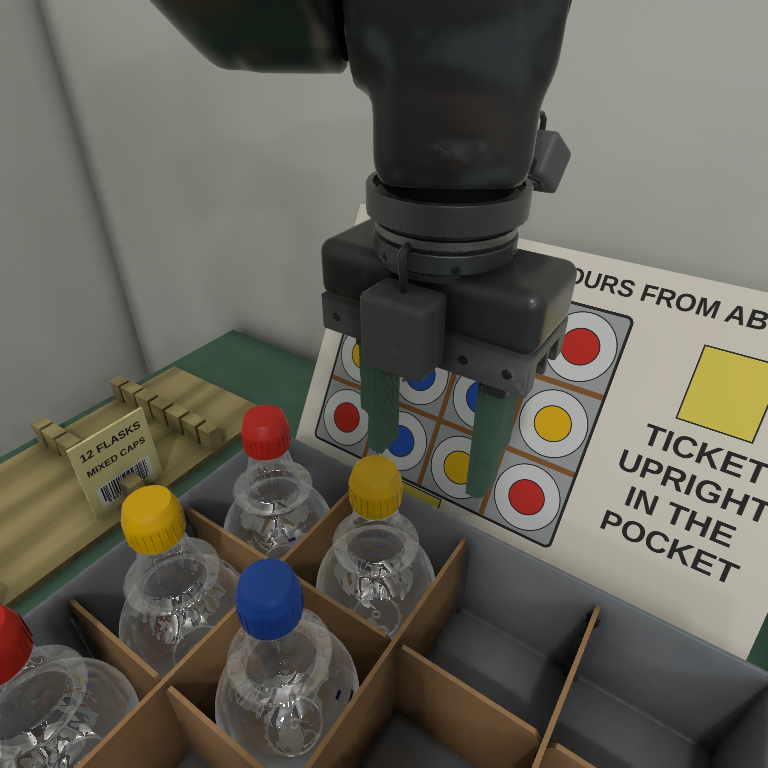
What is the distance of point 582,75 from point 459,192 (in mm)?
319

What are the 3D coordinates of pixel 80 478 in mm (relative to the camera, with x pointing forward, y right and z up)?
(510, -282, -88)

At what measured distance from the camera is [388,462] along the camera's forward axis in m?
0.370

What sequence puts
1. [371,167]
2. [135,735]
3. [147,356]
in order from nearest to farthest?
[135,735], [371,167], [147,356]

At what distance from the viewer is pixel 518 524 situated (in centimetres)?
46.4

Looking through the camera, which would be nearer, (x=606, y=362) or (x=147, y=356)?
(x=606, y=362)

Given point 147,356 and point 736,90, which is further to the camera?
point 147,356

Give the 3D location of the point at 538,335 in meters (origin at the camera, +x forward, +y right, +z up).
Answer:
(0.219, 0.062, 0.019)

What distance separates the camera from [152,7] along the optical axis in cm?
65.6

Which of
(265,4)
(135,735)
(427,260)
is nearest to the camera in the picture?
(265,4)

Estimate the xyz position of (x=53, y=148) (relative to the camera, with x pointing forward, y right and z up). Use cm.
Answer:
(84.2, -50.7, 36.1)

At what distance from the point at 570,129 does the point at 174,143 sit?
21.24 inches

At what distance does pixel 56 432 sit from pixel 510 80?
0.606 m

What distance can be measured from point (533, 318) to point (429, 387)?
291 mm

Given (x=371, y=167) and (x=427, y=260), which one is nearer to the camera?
(x=427, y=260)

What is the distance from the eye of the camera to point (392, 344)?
9.16 inches

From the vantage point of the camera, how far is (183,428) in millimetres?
634

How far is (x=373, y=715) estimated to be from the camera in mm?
363

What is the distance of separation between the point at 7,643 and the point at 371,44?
0.316 meters

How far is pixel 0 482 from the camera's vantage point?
583 mm

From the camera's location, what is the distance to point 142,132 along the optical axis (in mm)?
776

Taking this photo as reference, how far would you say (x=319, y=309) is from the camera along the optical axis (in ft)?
2.445

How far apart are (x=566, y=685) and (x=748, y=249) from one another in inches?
13.89
